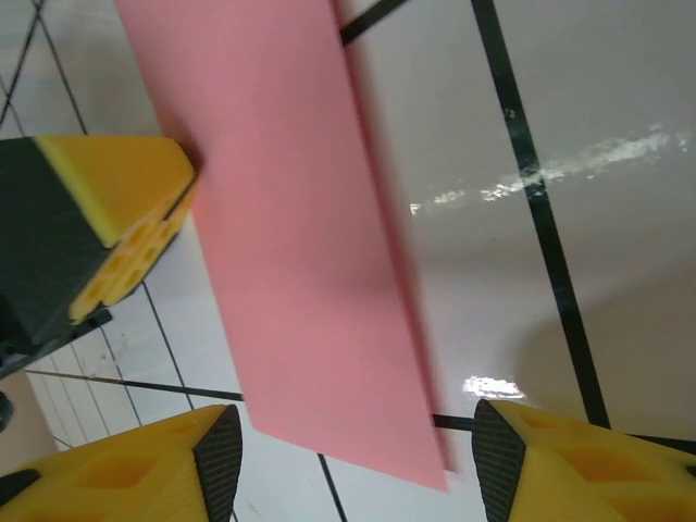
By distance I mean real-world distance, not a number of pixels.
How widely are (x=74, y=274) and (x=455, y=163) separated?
0.108 meters

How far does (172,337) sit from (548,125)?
7.83 inches

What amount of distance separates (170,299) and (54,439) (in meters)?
0.559

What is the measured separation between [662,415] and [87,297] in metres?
0.152

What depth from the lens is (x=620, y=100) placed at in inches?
2.75

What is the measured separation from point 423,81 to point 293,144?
0.044 metres

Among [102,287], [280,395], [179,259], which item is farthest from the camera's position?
[179,259]

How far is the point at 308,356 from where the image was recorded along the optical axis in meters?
0.147

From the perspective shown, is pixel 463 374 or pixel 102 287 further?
pixel 102 287

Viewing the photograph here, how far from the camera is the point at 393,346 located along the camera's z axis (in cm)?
11.9

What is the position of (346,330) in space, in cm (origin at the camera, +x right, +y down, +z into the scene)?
(0.0, 1.9, 13.0)

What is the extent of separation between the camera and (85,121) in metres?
0.208

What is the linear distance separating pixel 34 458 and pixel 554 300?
74.7 cm

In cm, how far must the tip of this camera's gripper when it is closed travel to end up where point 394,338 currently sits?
3.1

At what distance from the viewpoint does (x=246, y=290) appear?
16.0 cm

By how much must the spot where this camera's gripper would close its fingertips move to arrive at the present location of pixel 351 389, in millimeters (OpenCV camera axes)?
(-1, 5, 44)

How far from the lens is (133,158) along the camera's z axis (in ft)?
0.432

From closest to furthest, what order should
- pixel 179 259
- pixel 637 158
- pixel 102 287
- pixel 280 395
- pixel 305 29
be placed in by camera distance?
1. pixel 637 158
2. pixel 305 29
3. pixel 102 287
4. pixel 280 395
5. pixel 179 259

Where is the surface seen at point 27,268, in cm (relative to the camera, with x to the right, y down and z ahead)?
(-9.0, 0.1, 12.0)

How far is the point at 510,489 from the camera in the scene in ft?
0.241

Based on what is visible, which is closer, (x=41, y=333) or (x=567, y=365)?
(x=567, y=365)

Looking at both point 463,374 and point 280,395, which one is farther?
point 280,395

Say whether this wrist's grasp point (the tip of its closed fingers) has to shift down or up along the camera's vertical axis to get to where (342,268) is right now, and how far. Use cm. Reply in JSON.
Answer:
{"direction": "up", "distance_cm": 3.4}

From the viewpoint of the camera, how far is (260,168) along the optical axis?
0.134 meters

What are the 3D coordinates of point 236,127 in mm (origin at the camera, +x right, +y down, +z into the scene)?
(-35, -43, 135)

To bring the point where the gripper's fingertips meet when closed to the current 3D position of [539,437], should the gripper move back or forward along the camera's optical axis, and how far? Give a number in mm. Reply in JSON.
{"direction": "back", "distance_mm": 22}

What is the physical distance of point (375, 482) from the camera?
14.3 cm
